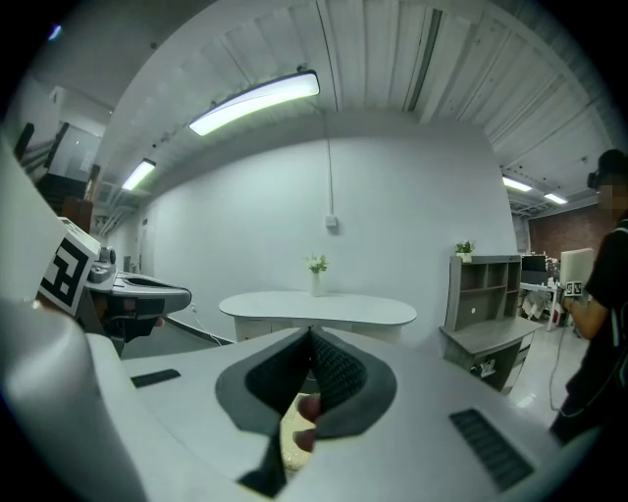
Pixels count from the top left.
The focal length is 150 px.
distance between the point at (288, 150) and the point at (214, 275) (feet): 5
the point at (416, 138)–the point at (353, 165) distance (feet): 2
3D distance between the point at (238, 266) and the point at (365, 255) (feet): 4
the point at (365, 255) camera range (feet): 4
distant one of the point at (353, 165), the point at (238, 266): point at (238, 266)
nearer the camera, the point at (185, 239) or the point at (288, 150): point at (288, 150)
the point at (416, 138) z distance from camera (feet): 3
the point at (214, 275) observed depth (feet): 5
